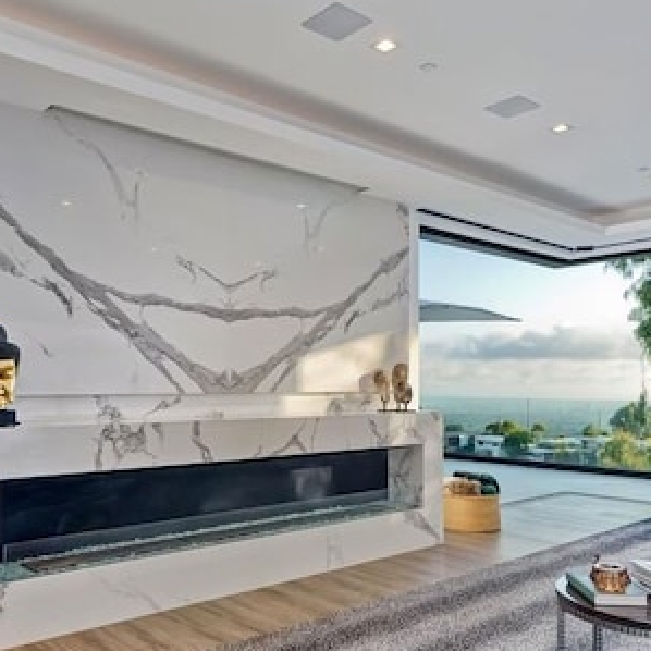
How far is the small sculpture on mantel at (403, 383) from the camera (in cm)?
578.1
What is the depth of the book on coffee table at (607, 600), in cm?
211.9
